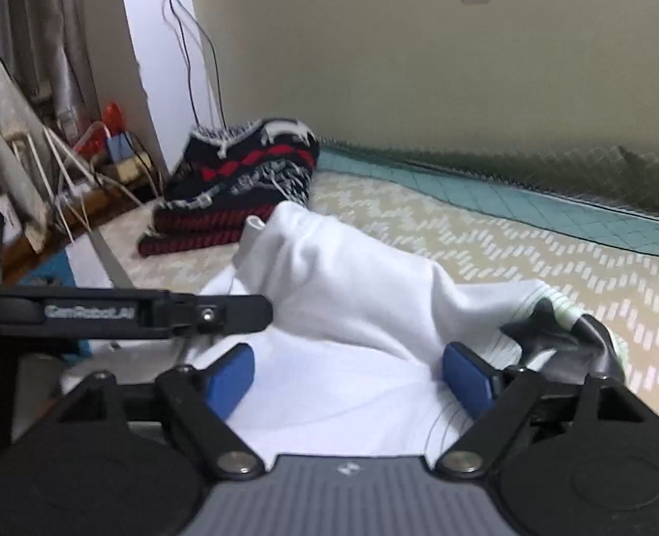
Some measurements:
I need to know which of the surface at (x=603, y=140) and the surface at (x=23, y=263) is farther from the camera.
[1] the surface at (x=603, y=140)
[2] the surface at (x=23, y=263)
[2]
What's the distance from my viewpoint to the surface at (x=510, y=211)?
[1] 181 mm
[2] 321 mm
[2]
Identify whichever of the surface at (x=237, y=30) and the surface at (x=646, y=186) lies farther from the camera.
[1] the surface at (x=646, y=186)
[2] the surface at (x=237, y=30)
[2]
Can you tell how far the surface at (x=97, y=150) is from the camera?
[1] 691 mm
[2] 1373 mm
[1]
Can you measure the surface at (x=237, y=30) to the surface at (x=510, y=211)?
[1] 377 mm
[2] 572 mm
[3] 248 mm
[2]
